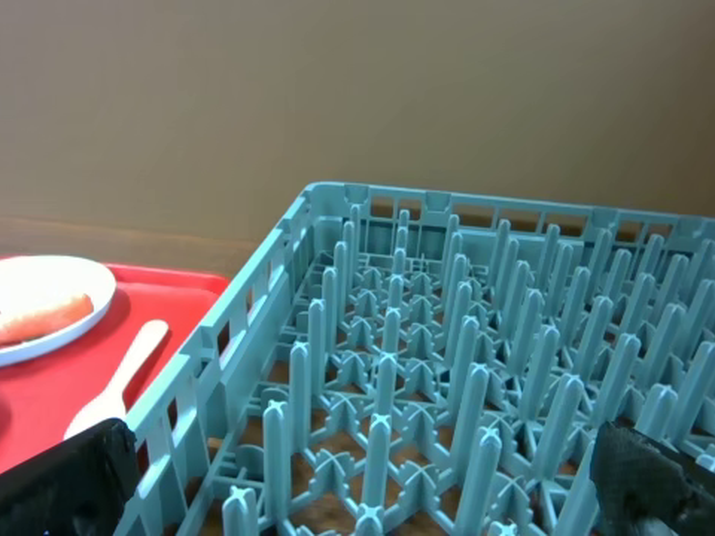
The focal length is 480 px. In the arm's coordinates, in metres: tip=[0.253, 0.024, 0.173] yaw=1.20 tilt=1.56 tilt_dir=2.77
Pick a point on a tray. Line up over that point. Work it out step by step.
Tray: pixel (55, 378)
Going straight down, the gripper lands: below the image
Error right in the image ≈ -0.229 m
Error up in the image ≈ 0.230 m
Image right, in the arm's axes = (cos(yaw), sin(yaw)) = (cos(1.20), sin(1.20)) = (0.362, 0.932)
Image up, in the arm's axes = (-sin(yaw), cos(yaw)) = (-0.932, 0.362)
Move = error right * image right + error up * image up = -0.229 * (0.362, 0.932) + 0.230 * (-0.932, 0.362) = (-0.297, -0.130) m
Goal = tip + move = (0.253, 0.024) + (-0.297, -0.130) = (-0.044, -0.106) m
Length of the move = sqrt((-0.297)^2 + (-0.130)^2) = 0.324 m
Already lined up (within 0.02 m)? 0.324 >= 0.02, so no
